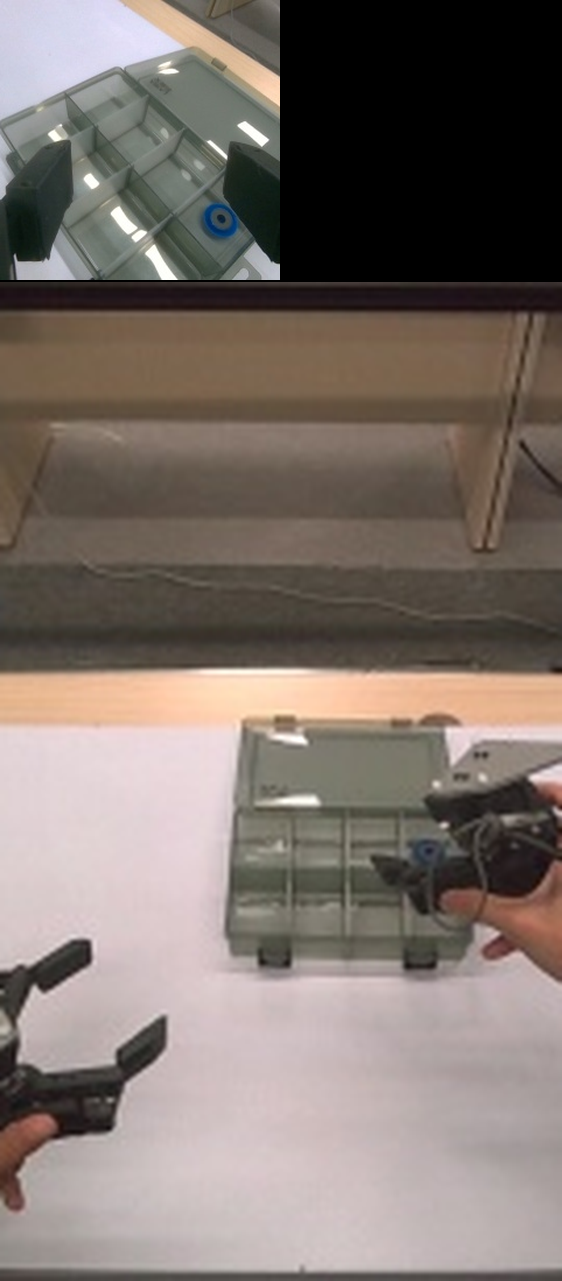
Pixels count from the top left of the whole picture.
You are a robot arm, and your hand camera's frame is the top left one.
How far into the scene is the surface at 114,133, counting from the camera?
1) 44.2cm
2) 78.0cm
3) 25.0cm
3)
What's the range from the camera to the surface at 170,159?
1) 54.1cm
2) 11.8cm
3) 25.3cm
3)
Give the depth of the surface at 152,135 relative to the camera.
1) 13.3cm
2) 26.7cm
2)
Please report the distance between the lens and the surface at 141,242.
1) 12.8cm
2) 18.6cm
3) 8.8cm
2)
Between the surface at 114,133 and the surface at 260,68, what's the distance?
1) 27.2cm
2) 14.6cm
1)
Range to the surface at 82,242?
1) 32.5cm
2) 20.1cm
2)
How far does the camera sit from the surface at 260,68?
1) 11.5cm
2) 26.1cm
3) 39.4cm
4) 17.4cm
3)
